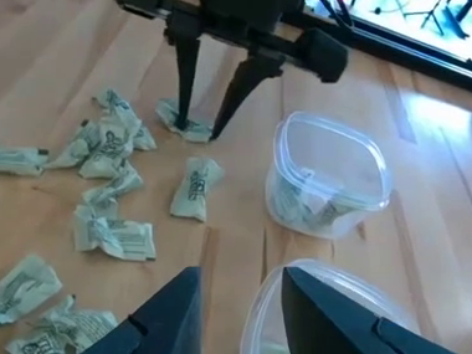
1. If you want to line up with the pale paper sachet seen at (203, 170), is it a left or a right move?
left
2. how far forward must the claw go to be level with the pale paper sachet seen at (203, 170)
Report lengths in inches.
8 inches
